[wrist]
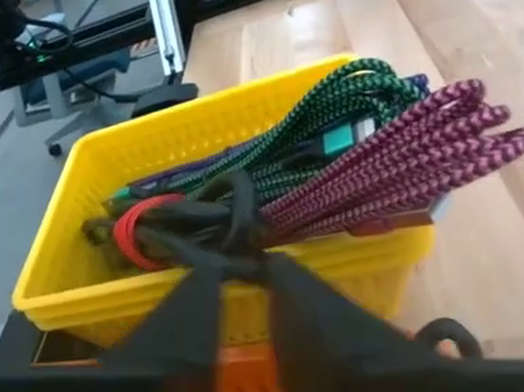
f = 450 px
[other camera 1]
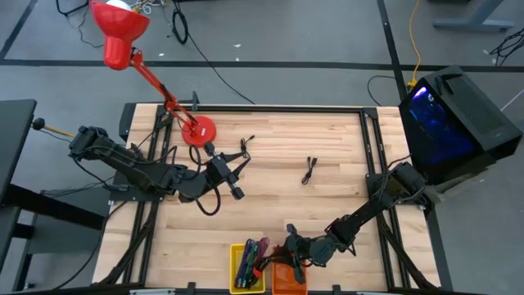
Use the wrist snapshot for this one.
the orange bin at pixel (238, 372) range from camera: 12.2 cm
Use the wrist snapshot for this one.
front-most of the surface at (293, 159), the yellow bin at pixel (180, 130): The surface at (293, 159)
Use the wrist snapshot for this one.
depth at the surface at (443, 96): 10.9 cm
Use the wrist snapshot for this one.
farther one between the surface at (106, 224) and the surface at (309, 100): The surface at (106, 224)
